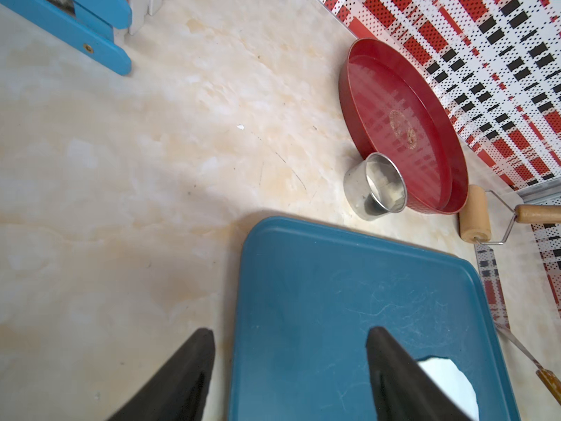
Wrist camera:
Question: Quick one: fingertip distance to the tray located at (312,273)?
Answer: 11.9 cm away.

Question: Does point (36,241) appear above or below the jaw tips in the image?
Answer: In the image, point (36,241) is above the jaw tips.

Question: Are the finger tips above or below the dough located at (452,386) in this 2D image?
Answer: The finger tips appear above the dough located at (452,386) in the 2D image.

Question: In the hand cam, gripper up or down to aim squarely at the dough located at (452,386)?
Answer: It has to go down to point at the dough located at (452,386).

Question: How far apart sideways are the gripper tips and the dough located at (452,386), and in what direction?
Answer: 18.0 cm right, more or less.

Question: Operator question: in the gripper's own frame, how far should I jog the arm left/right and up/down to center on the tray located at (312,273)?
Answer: In the tool frame, pointing the fingers straight at the tray located at (312,273) calls for a shift of 2.2 cm right and 5.7 cm down.

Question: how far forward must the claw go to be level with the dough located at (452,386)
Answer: About 8.5 cm, forward only.

